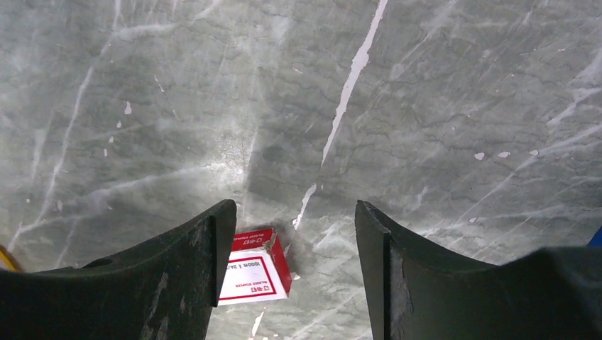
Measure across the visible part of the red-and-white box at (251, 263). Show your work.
True size ≈ 4.0 cm
Opposite edges: (248, 232), (256, 301)
Size in the image = √((256 − 248)² + (301 − 232)²) = 69 px
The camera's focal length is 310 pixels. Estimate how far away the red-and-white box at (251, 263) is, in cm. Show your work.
Distance from the camera = focal length × true size / size in the image = 310 × 4.0 / 69 = 18.0 cm
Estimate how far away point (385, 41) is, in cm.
13.0
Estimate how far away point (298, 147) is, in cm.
15.3
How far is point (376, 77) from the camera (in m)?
0.14
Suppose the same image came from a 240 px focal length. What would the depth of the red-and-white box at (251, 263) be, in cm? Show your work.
Distance from the camera = focal length × true size / size in the image = 240 × 4.0 / 69 = 13.9 cm
